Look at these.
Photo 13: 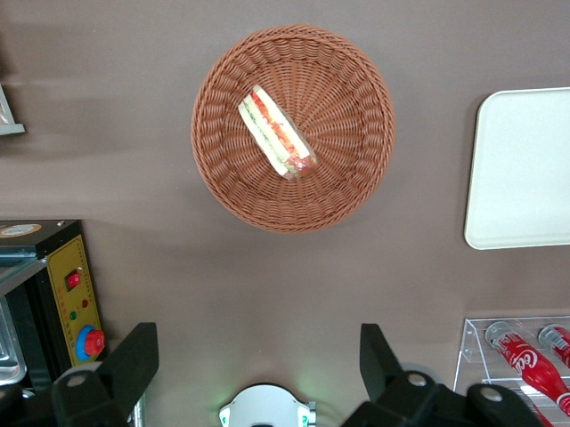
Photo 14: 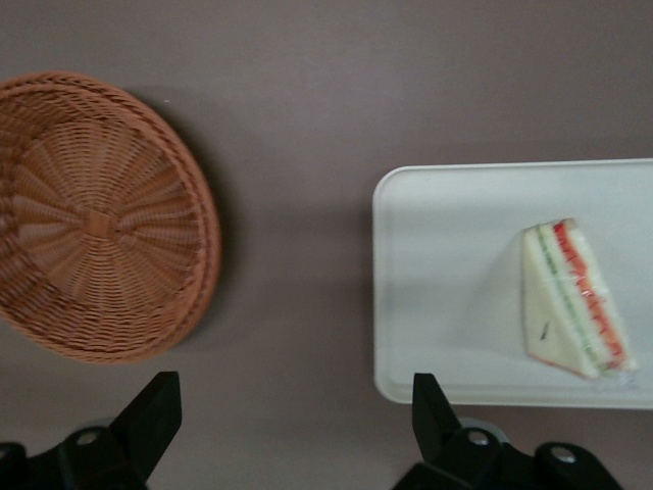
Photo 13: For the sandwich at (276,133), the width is 5.3 centimetres.
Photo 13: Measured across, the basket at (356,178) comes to 29.0 centimetres.
